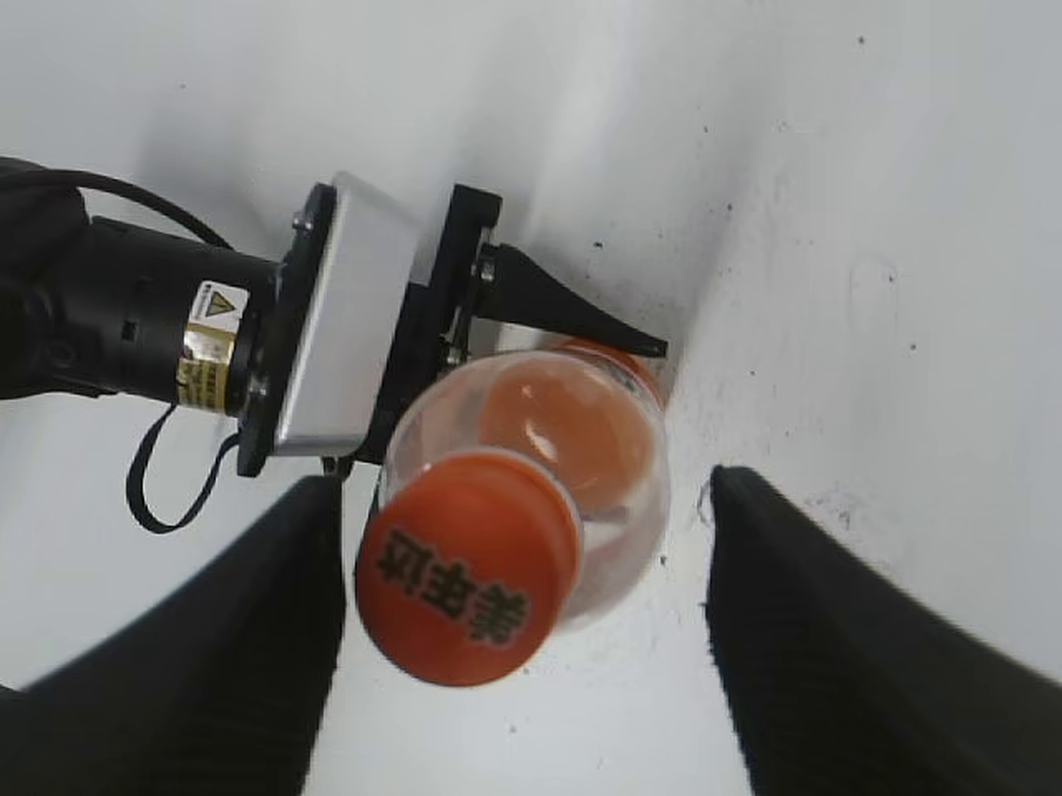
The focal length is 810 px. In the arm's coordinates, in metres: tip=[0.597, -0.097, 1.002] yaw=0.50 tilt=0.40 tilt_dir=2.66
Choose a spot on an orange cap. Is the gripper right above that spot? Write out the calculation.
Orange cap: pixel (467, 567)
Going straight down, the gripper lands at: (526, 539)
Offset right in the image: about -0.006 m
Offset up in the image: about -0.002 m
Image right, in the arm's axes = (cos(yaw), sin(yaw)) = (cos(0.50), sin(0.50)) = (0.878, 0.479)
Image up, in the arm's axes = (-sin(yaw), cos(yaw)) = (-0.479, 0.878)
Move = offset right * image right + offset up * image up = -0.006 * (0.878, 0.479) + (-0.002) * (-0.479, 0.878) = (-0.004, -0.005) m
New position = tip + move = (0.597, -0.097) + (-0.004, -0.005) = (0.593, -0.102) m
Length of the move = sqrt((-0.004)^2 + (-0.005)^2) = 0.006 m
Lined up (within 0.02 m)? 0.006 < 0.02, so yes
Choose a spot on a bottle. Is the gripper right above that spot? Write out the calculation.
Bottle: pixel (525, 496)
Going straight down, the gripper lands at: (526, 539)
Offset right in the image: about 0.000 m
Offset up in the image: about 0.007 m
Image right, in the arm's axes = (cos(yaw), sin(yaw)) = (cos(0.50), sin(0.50)) = (0.878, 0.479)
Image up, in the arm's axes = (-sin(yaw), cos(yaw)) = (-0.479, 0.878)
Move = offset right * image right + offset up * image up = 0.000 * (0.878, 0.479) + 0.007 * (-0.479, 0.878) = (-0.003, 0.006) m
New position = tip + move = (0.597, -0.097) + (-0.003, 0.006) = (0.594, -0.091) m
Length of the move = sqrt((-0.003)^2 + 0.006^2) = 0.007 m
Lined up (within 0.02 m)? 0.007 < 0.02, so yes
